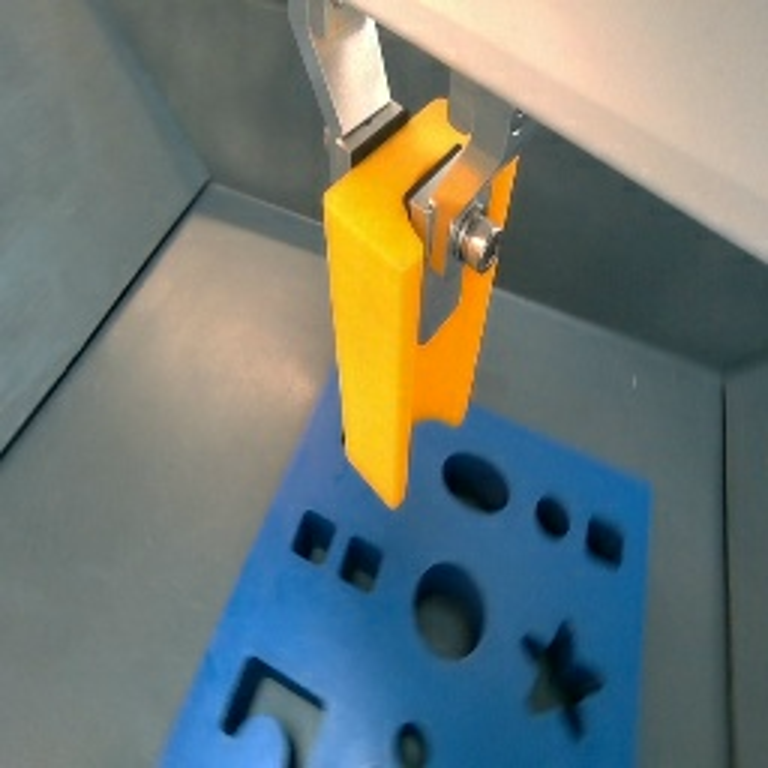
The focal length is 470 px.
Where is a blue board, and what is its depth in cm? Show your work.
Position in the image: (493, 616)
Edges: (242, 575), (643, 597)
Size in pixels = √((643 - 242)² + (597 - 575)²) = 402 px
True size ≈ 24.1 cm
Depth = focal length × true size / size in pixels = 470 × 24.1 / 402 = 28.2 cm
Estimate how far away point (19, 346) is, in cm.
38.6
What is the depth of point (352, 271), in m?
0.12
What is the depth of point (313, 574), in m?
0.28
